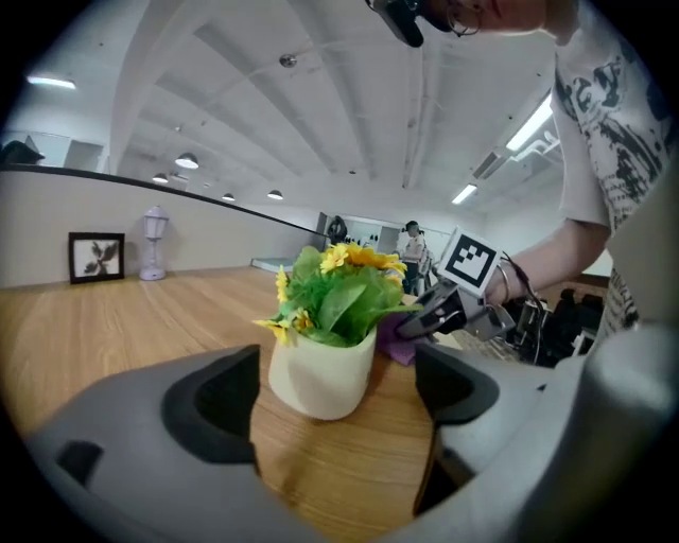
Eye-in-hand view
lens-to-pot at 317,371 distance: 11.6 centimetres
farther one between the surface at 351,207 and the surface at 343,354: the surface at 351,207
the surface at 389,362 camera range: 21.8 centimetres
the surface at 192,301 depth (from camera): 25.3 centimetres
